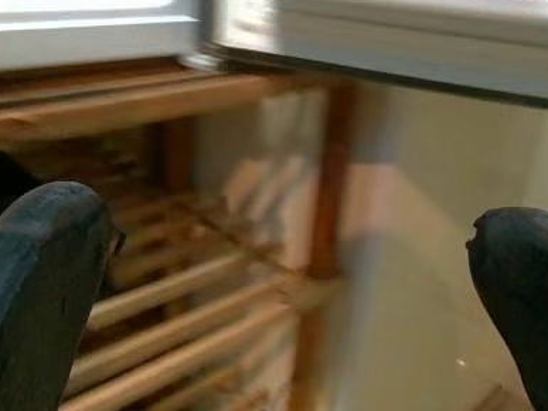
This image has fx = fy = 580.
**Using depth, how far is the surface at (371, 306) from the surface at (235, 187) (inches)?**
7.0

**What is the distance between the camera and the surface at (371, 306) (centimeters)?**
53.9

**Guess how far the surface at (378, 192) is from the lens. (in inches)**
18.9

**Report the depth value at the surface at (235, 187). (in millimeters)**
592

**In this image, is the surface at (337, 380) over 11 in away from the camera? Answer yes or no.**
Yes

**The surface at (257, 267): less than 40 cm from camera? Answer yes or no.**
No

